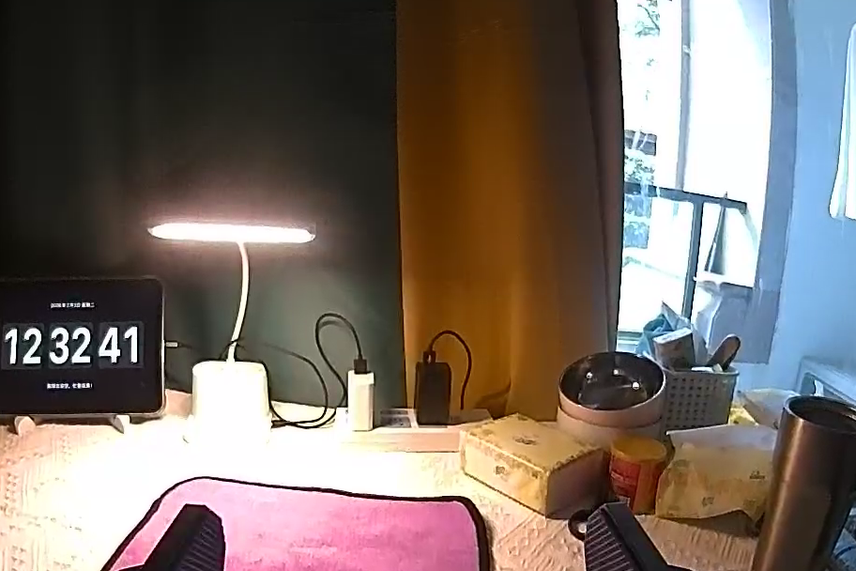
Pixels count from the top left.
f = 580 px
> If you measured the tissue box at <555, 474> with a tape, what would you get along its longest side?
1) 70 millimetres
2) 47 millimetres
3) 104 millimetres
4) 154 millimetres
4)
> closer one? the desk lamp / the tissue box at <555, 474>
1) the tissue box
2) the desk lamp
1)
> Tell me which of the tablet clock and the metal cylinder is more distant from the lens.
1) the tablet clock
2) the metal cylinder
1)
